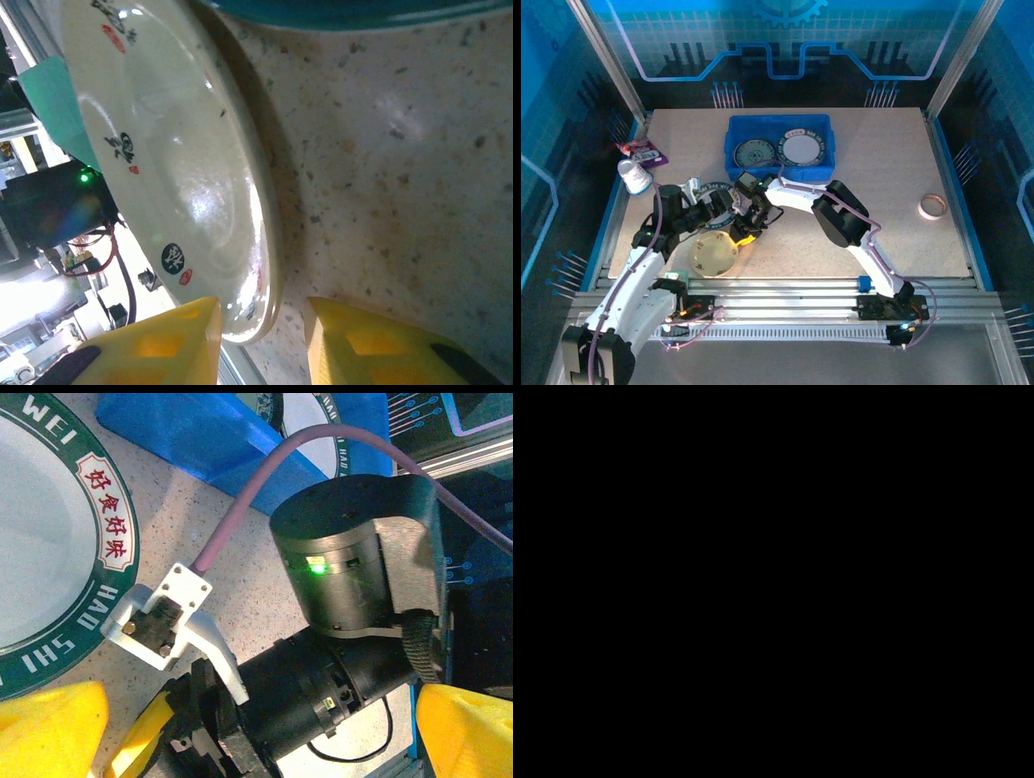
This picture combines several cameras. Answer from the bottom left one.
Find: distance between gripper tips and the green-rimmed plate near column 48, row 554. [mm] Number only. 162
